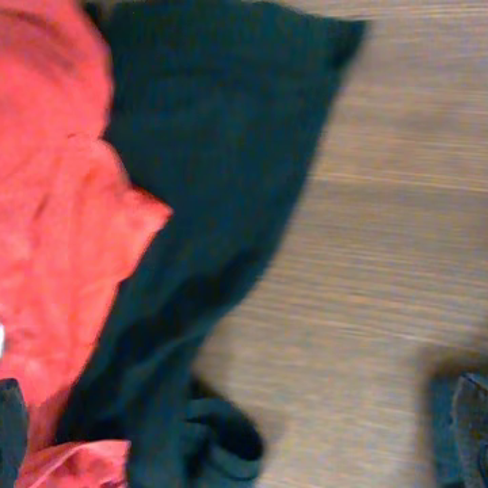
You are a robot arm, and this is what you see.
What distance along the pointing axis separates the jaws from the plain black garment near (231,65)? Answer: 10.2 inches.
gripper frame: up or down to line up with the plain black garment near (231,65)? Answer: Up.
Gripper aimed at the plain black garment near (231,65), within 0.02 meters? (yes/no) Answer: No.
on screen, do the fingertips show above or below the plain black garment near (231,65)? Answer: Below.
